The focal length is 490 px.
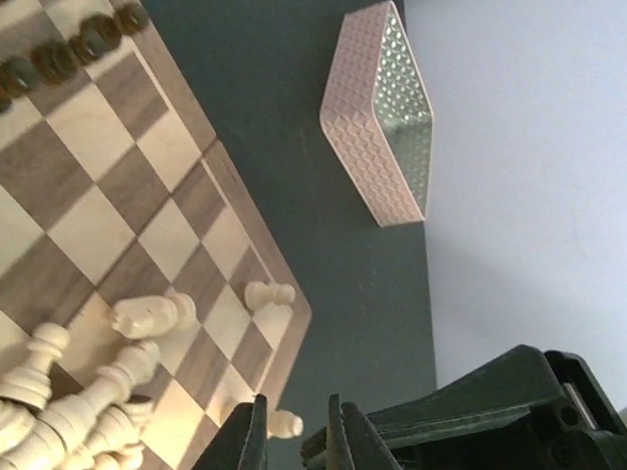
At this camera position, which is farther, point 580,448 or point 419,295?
point 419,295

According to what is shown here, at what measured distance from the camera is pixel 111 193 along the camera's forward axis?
0.198m

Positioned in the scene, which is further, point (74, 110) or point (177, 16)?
point (177, 16)

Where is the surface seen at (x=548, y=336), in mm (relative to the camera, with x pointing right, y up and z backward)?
(330, -143, -681)

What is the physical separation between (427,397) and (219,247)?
15.3cm

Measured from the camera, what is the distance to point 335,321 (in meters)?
0.427

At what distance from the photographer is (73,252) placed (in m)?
0.179

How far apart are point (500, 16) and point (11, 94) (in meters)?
0.748

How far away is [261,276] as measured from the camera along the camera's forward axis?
288mm

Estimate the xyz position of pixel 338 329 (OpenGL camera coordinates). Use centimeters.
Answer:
(2.2, -8.5, -43.1)

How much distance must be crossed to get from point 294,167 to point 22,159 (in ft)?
0.792

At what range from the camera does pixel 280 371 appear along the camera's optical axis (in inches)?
11.72

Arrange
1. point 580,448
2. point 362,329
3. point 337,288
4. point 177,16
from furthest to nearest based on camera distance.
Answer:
point 362,329
point 337,288
point 177,16
point 580,448

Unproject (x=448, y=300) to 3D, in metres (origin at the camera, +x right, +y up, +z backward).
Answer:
(0.206, -0.101, -0.744)

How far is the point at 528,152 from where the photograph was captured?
0.706 m

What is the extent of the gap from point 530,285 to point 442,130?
10.51 inches

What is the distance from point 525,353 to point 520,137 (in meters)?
0.634

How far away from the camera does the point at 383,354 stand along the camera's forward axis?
52.4 centimetres

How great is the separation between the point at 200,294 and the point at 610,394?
63.5 cm

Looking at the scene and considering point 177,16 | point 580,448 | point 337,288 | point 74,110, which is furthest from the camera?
point 337,288

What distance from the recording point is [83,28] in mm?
192

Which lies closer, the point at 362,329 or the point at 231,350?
the point at 231,350

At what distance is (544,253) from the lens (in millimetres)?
690
